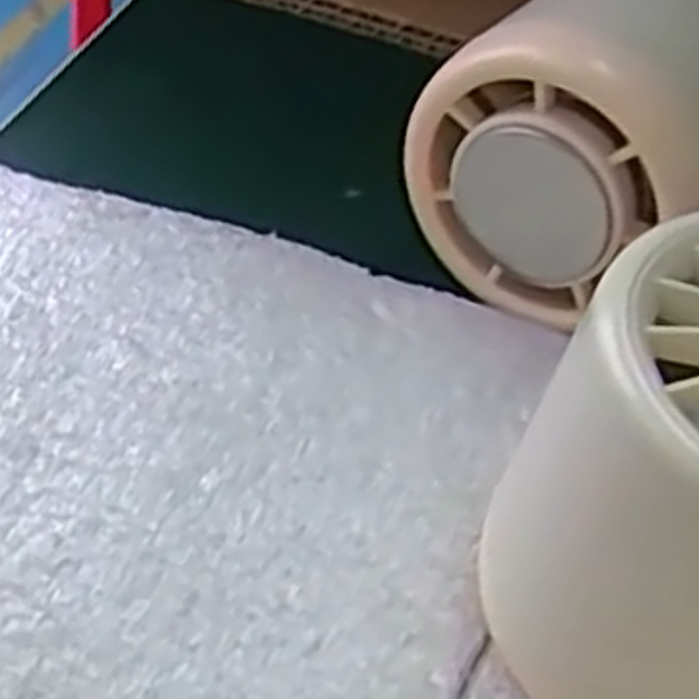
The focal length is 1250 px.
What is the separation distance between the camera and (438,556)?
7.24 inches

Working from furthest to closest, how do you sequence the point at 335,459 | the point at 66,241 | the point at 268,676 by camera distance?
the point at 66,241, the point at 335,459, the point at 268,676

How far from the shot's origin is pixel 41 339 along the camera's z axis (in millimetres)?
210

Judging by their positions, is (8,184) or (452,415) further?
(8,184)

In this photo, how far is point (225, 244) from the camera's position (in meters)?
0.233

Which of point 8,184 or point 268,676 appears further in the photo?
point 8,184

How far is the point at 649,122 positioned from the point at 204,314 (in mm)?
80

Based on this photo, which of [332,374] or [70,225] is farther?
[70,225]

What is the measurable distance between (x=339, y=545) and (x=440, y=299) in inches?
2.43

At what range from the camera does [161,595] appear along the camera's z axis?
17.5cm

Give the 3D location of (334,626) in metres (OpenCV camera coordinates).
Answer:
(-0.002, 0.039, 0.173)

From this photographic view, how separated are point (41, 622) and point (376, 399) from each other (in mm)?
65

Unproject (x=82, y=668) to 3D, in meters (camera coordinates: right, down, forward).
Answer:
(-0.036, 0.043, 0.165)

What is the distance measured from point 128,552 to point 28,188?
0.313ft

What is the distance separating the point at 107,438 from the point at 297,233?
6.1 cm

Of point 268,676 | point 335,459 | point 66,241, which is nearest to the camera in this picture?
point 268,676

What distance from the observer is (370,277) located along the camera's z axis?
0.756 ft

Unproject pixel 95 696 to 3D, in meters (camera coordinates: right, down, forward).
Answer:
(-0.034, 0.046, 0.163)

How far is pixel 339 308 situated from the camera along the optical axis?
0.728 ft

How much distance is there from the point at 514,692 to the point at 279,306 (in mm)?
81

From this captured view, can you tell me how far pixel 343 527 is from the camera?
186 mm

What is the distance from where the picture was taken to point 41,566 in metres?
0.177

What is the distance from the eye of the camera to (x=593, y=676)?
6.50 inches
